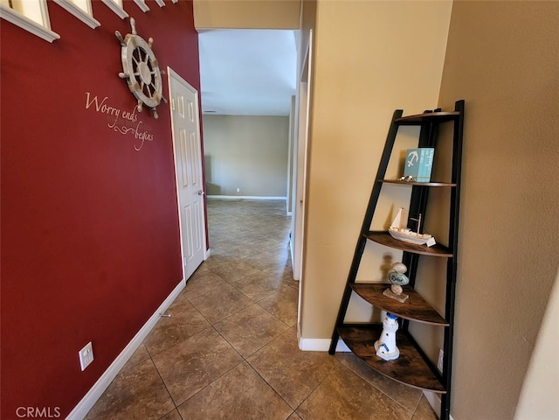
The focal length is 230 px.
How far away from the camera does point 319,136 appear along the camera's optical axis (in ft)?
4.37

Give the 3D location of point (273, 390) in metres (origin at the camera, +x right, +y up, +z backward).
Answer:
(-0.03, -1.06, -1.37)

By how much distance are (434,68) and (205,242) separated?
2.89 meters

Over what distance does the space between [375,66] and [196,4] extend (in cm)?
223

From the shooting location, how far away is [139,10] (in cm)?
158

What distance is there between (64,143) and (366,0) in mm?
1627

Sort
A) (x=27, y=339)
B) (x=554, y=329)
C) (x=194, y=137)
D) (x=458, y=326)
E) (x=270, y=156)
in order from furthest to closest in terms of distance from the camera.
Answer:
(x=270, y=156)
(x=194, y=137)
(x=458, y=326)
(x=27, y=339)
(x=554, y=329)

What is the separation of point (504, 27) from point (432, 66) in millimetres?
367

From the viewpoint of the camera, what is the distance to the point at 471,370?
3.38 ft

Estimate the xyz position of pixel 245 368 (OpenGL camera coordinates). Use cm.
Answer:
(-22, -103, -151)

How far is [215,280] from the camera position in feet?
8.59

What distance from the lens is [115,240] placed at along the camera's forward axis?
4.69 feet

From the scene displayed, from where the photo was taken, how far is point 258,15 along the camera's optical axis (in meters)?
2.38

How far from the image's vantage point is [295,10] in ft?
7.79

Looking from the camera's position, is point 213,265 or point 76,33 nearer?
point 76,33

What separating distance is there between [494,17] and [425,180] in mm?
669

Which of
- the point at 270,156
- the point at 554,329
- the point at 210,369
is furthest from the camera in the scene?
the point at 270,156

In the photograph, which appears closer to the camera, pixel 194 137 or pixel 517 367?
pixel 517 367

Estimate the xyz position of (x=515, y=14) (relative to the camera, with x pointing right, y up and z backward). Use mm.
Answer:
(850, 703, -839)

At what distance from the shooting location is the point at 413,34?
1.21m

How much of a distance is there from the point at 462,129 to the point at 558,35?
39 cm

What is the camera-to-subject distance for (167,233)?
81.8 inches

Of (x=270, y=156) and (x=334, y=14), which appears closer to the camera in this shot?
(x=334, y=14)
